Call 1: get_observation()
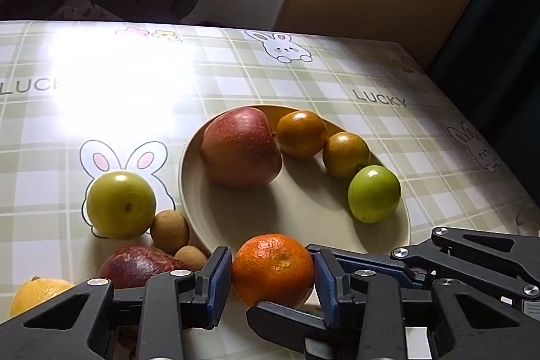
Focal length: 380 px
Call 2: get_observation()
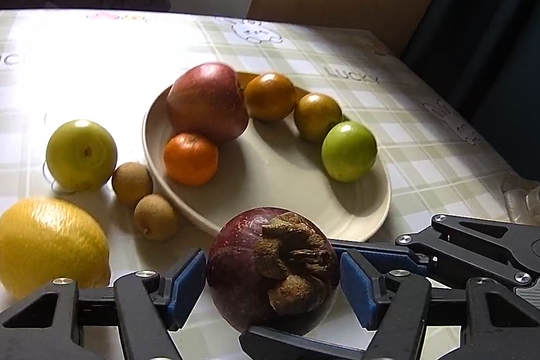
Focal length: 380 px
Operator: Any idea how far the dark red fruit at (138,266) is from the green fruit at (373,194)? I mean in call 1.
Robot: 7.8 in
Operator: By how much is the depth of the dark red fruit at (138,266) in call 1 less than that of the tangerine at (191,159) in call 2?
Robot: 2.5 in
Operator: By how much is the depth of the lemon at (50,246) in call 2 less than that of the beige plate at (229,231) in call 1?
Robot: 5.3 in
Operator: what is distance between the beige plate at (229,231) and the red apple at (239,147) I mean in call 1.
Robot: 2.4 in
